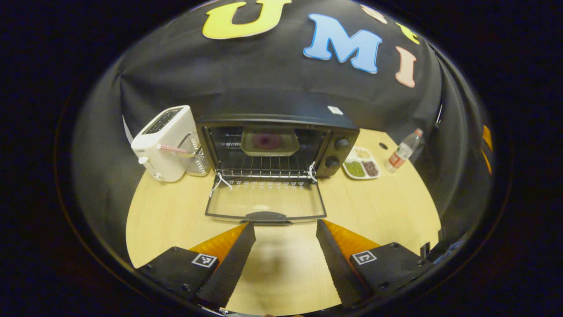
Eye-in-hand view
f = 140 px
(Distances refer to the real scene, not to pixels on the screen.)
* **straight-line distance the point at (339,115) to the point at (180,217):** 49.7 cm
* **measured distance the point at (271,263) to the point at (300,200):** 19.4 cm
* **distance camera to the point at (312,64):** 41.2 cm
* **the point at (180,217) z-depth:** 27.2 cm
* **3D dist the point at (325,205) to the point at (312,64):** 56.3 cm
